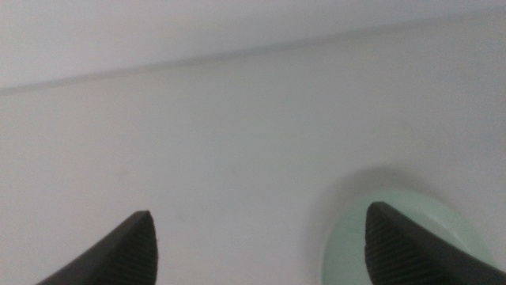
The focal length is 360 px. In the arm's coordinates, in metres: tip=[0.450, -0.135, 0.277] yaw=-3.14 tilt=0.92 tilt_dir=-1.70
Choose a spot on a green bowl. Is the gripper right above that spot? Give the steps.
Green bowl: pixel (345, 245)
Going straight down, the gripper lands: below the image
Offset right in the image ~ 0.120 m
Offset up in the image ~ 0.055 m
Image right, in the arm's axes = (cos(yaw), sin(yaw)) = (cos(-3.14), sin(-3.14)) = (-1.000, -0.002)
Image up, in the arm's axes = (-sin(yaw), cos(yaw)) = (0.002, -1.000)
Move = offset right * image right + offset up * image up = 0.120 * (-1.000, -0.002) + 0.055 * (0.002, -1.000) = (-0.120, -0.055) m
New position = tip + move = (0.450, -0.135) + (-0.120, -0.055) = (0.330, -0.190) m
Distance to move = sqrt((-0.120)**2 + (-0.055)**2) = 0.132 m
Lined up (within 0.02 m)? 0.132 >= 0.02, so no
